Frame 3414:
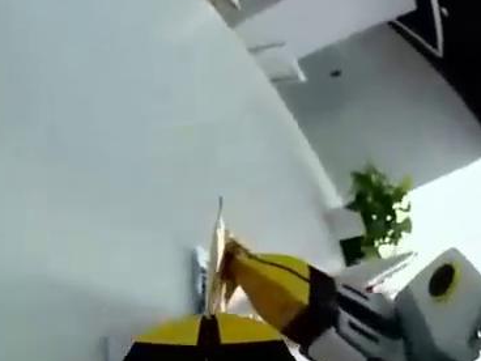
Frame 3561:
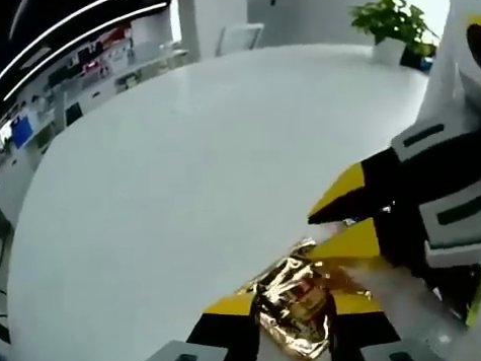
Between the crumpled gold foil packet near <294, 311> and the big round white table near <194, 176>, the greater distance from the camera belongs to the big round white table.
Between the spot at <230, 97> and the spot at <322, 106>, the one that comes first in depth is the spot at <322, 106>.
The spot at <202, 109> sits 14.5 inches from the camera.
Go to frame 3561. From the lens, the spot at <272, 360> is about 3.5 inches away.
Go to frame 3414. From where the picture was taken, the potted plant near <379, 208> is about 37.6 inches away.
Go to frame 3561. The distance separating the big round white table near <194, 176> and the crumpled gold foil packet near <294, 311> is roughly 6.3 inches.
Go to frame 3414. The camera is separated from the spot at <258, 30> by 96.5 inches.
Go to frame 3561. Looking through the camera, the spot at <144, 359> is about 3.8 inches away.
